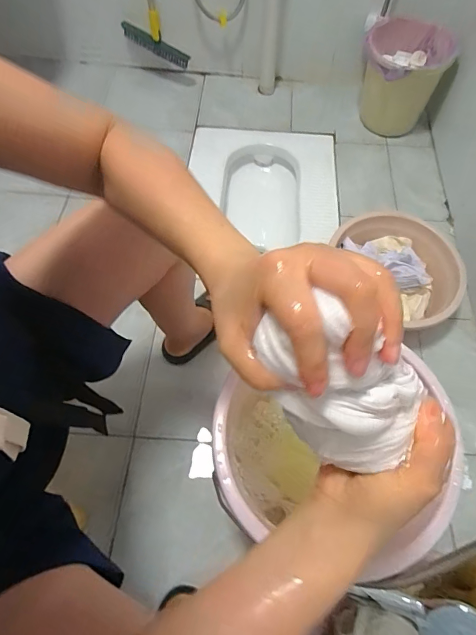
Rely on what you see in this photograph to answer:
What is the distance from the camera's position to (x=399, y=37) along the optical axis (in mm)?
1144

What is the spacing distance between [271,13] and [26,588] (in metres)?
1.376

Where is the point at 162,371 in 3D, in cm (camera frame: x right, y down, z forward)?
(-15.9, 11.3, 86.9)

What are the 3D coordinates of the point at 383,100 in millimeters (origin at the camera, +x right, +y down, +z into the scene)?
(462, -689, 1175)

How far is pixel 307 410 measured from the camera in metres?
0.230

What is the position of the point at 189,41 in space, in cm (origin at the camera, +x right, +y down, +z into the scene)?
(-16.0, -92.6, 127.4)

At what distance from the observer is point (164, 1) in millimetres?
1199

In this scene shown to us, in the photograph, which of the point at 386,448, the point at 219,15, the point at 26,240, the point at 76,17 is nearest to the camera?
the point at 386,448

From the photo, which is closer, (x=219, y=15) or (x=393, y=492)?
(x=393, y=492)

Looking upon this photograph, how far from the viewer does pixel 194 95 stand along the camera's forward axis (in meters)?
1.329

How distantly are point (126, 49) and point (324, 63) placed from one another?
0.669 m

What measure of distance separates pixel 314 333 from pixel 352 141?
1238mm

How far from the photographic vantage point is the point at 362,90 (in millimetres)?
1205

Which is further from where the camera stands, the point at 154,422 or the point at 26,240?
the point at 154,422

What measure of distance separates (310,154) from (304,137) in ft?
0.215

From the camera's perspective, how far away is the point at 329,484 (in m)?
0.276

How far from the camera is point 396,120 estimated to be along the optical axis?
118.4 centimetres

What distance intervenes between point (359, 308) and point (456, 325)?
855 mm

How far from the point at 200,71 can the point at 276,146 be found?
421 mm

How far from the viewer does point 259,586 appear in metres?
0.250

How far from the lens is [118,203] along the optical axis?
0.338 m

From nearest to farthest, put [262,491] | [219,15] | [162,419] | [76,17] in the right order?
[262,491], [162,419], [219,15], [76,17]
